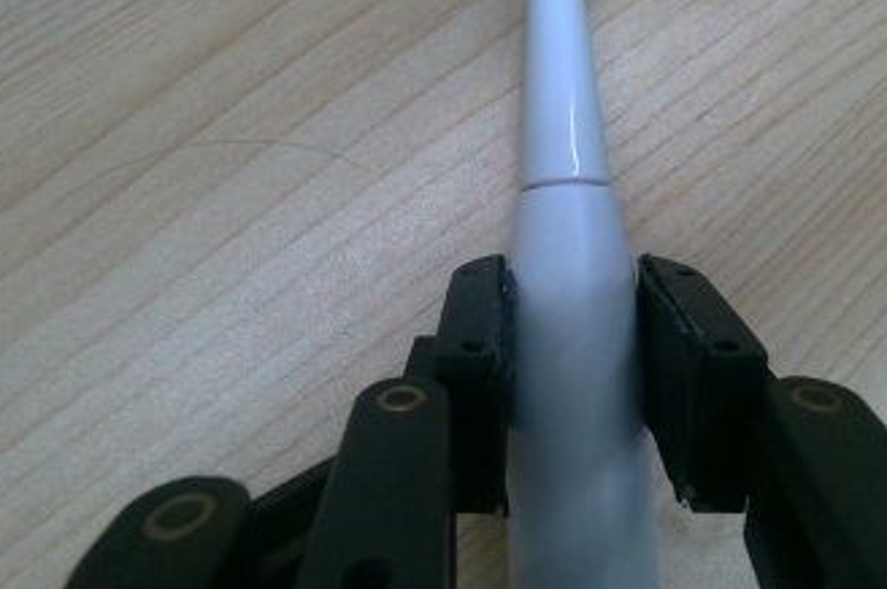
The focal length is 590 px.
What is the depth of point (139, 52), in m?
0.110
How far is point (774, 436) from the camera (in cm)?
6.6
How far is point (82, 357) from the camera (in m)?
0.107
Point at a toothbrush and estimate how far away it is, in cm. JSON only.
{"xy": [585, 536], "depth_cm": 8.1}
